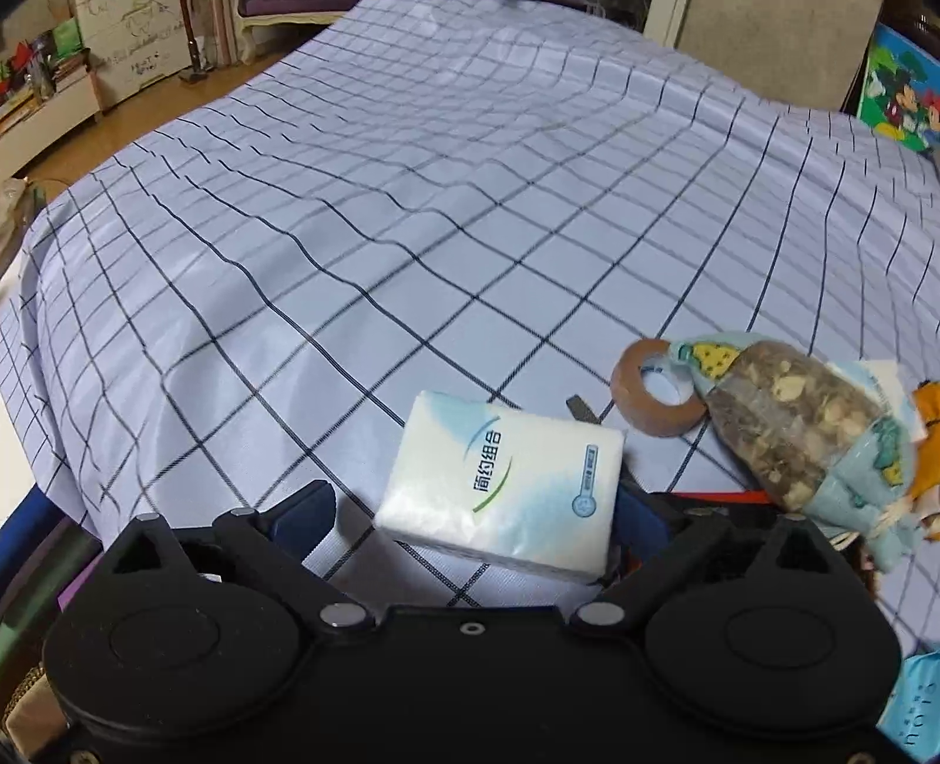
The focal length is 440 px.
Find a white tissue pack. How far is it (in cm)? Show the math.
Pixel: (494, 483)
Edges: (395, 463), (613, 509)
Size in pixels = √((613 - 395)² + (509 - 463)²) = 223 px
Physical size ≈ 6.7 cm
Distance from the camera = focal length · physical size / size in pixels = 440 · 6.7 / 223 = 13.2 cm
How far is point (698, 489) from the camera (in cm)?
15.6
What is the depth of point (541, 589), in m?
0.141
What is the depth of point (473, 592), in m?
0.141
